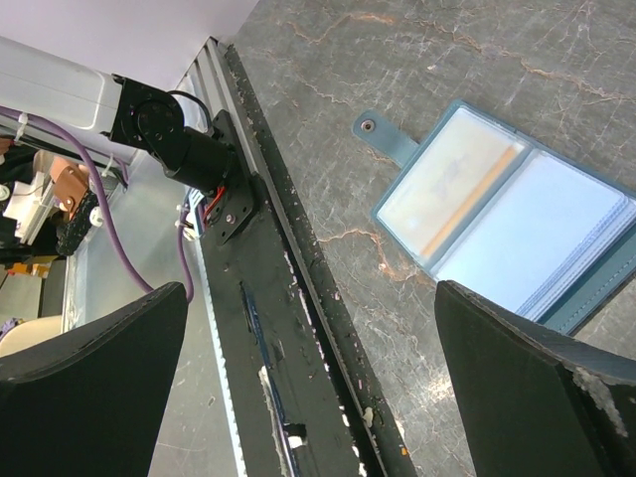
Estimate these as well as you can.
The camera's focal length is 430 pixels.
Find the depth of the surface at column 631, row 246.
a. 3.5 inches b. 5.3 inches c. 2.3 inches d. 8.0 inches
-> d. 8.0 inches
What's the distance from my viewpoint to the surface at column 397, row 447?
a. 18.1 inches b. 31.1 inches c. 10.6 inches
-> c. 10.6 inches
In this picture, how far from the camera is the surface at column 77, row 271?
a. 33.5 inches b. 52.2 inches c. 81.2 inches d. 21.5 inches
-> a. 33.5 inches
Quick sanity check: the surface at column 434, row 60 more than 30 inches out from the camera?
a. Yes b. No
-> b. No
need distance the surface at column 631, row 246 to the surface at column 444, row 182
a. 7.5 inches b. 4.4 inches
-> b. 4.4 inches
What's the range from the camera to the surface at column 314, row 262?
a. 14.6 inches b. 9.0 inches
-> a. 14.6 inches
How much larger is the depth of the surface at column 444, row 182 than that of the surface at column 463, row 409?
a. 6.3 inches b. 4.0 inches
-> a. 6.3 inches
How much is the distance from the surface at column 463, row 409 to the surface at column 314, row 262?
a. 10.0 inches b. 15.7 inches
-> a. 10.0 inches
